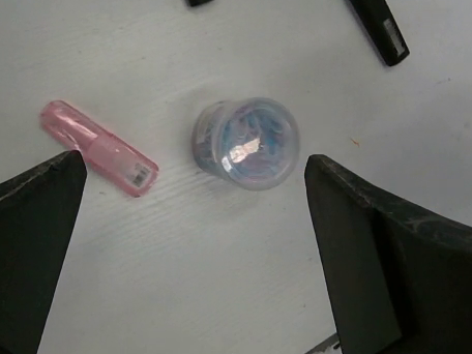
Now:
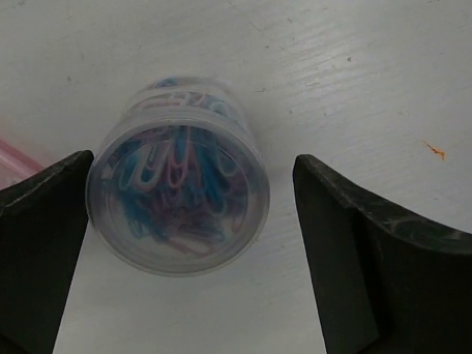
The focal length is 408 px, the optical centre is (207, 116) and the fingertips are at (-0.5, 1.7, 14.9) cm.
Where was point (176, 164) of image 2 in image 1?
[252, 128]
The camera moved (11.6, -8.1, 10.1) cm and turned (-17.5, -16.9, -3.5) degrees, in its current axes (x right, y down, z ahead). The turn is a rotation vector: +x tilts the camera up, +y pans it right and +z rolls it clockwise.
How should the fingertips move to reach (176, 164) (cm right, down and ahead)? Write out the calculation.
In image 1: (252, 128)
Lens distortion: small
Without the rotation = (252, 128) rotated by (17.5, 16.9, 3.5) degrees = (390, 2)
Shift in x = 390 - 176 = 214 px
Pixels from centre = 390 - 207 = 183 px
Depth = (focal length * move right - pixels from centre * move ahead) / shift = (408 * 11.6 - 183 * 10.1) / 214 = (4732.8 - 1848.3) / 214 = 2884.5 / 214 = 13.5 cm
Right of the camera = (x - centre x) * depth / focal length = (176 - 207) * 13.5 / 408 = -1.0 cm
Down from the camera = (y - centre y) * depth / focal length = (164 - 116) * 13.5 / 408 = 1.6 cm
From the fingertips = (right, down, depth) - fingertips = (-1.0, 1.6, 13.5) - (-0.5, 1.7, 14.9) = (-0.5, -0.1, -1.4) cm
Between the fingers? maybe
